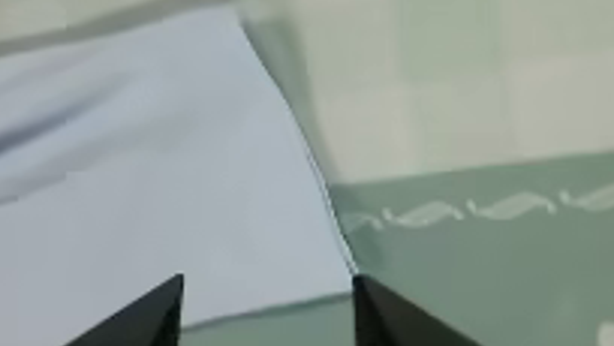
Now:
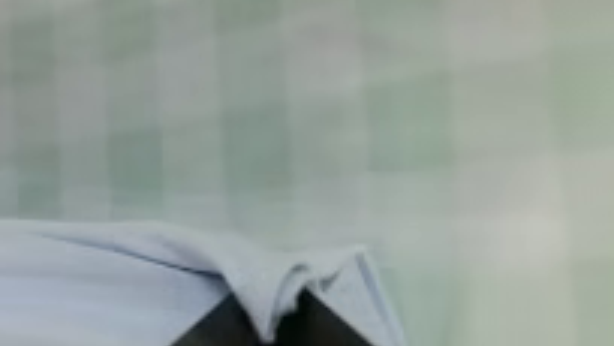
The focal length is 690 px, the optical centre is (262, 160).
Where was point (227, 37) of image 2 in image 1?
out of view
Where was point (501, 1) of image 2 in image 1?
out of view
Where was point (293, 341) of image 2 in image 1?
on the gripper
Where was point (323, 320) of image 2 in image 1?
on the gripper
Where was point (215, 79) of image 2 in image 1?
out of view
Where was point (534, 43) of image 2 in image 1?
out of view
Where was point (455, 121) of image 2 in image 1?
out of view
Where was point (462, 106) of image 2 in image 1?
out of view
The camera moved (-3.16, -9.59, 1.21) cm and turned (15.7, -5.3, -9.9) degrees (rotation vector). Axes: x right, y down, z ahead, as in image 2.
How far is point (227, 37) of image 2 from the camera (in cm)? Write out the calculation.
In image 1: out of view, so can't triangulate
Depth by eye ~ 35.4 cm
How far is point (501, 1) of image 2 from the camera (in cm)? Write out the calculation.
In image 1: out of view, so can't triangulate
Depth by eye ~ 28.7 cm
